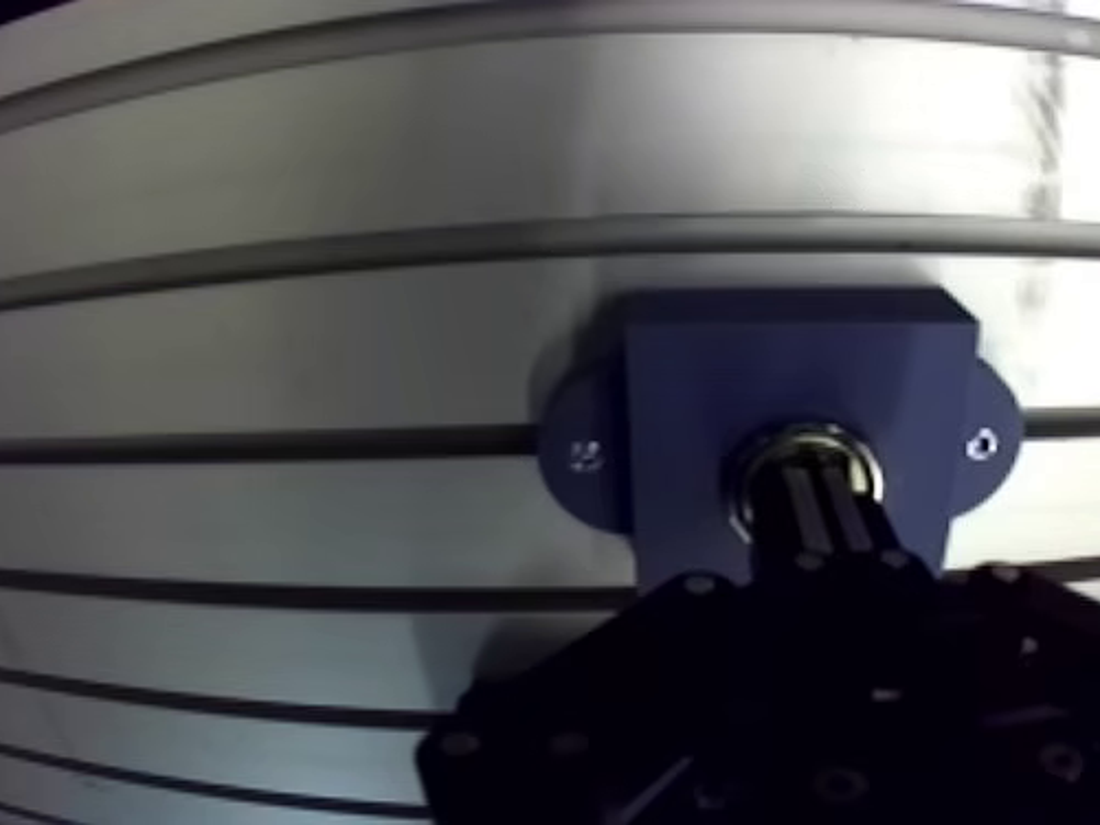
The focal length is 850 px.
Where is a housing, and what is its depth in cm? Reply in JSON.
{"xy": [692, 396], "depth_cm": 17.6}
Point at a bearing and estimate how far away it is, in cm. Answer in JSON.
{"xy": [802, 435], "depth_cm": 17.6}
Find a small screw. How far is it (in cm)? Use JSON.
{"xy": [589, 457], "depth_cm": 19.7}
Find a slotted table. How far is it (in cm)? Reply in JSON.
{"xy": [286, 330], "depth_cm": 19.2}
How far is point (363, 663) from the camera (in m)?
0.239
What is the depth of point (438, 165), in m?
0.176
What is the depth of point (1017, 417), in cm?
19.4
